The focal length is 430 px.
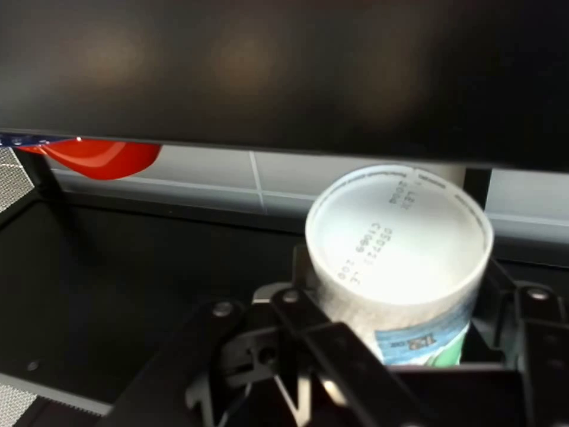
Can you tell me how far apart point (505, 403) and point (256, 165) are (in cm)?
51.2

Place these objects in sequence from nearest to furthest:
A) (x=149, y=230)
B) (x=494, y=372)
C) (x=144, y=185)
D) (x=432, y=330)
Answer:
(x=494, y=372)
(x=432, y=330)
(x=149, y=230)
(x=144, y=185)

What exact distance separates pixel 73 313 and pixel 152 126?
0.425m

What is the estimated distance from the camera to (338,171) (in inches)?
21.06

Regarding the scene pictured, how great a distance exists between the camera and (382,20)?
0.306ft

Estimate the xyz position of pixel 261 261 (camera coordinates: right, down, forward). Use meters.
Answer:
(-0.027, 0.058, 0.526)

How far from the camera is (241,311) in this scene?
0.117 meters

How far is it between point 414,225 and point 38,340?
0.455 meters

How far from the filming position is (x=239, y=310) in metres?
0.116

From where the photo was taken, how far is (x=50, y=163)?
718 mm

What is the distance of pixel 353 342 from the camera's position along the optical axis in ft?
0.307

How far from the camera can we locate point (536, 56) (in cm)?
8.7

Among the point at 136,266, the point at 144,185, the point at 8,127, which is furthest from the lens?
the point at 144,185

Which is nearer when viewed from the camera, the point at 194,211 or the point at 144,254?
the point at 144,254

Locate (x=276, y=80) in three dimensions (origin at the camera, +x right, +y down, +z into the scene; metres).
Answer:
(-0.002, -0.034, 0.111)

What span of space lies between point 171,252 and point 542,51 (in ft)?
1.696

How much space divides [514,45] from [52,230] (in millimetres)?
652

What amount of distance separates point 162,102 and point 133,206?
0.556 metres

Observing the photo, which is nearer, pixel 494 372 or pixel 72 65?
pixel 494 372

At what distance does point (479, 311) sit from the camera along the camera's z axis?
140 mm

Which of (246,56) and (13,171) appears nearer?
(246,56)

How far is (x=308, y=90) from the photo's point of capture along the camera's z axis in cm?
11.0

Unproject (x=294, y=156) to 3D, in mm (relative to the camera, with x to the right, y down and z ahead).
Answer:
(13, -71, 547)
